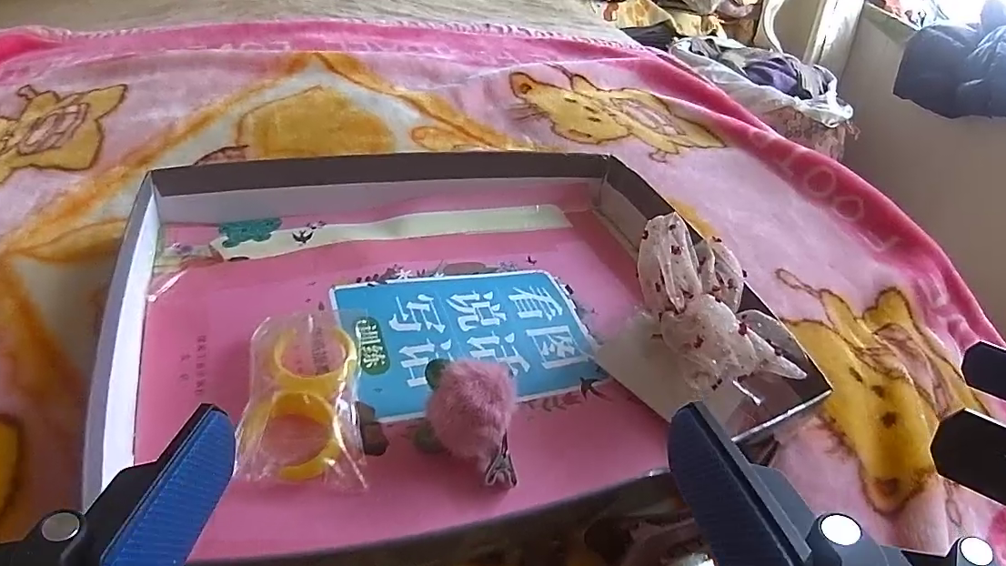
Q1. Is the pink pompom clip under 7 cm wide?
A1. yes

Q2. Across the image, toward the shallow cardboard box at (111,338), which way does the blue booklet need to go? Left or right?
A2. left

Q3. In this photo, with respect to the pink pompom clip, does the shallow cardboard box at (111,338) appear left or right?
A3. left

